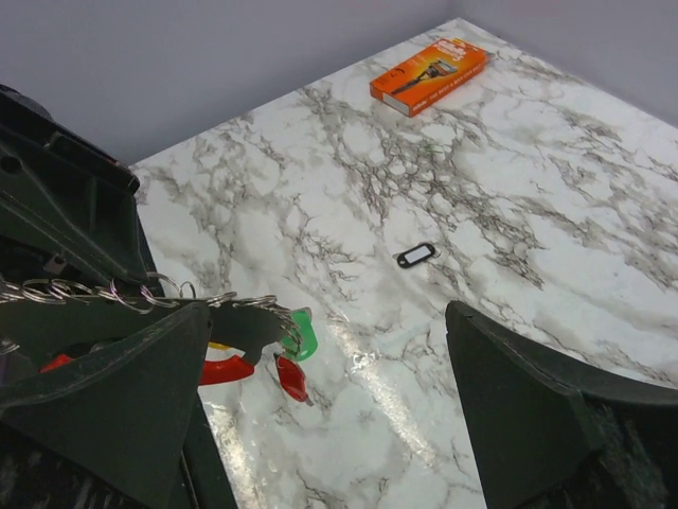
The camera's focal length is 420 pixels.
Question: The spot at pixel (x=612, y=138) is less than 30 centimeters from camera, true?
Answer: no

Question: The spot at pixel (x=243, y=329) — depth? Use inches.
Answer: It's 8.6 inches away.

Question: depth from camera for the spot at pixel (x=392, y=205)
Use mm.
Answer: Approximately 560 millimeters.

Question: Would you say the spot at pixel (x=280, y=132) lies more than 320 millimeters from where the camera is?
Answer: yes

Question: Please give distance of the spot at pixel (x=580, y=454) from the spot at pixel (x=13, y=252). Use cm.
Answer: I get 25.0 centimeters.

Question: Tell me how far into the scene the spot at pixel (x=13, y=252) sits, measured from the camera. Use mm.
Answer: Somewhere near 207 millimeters.

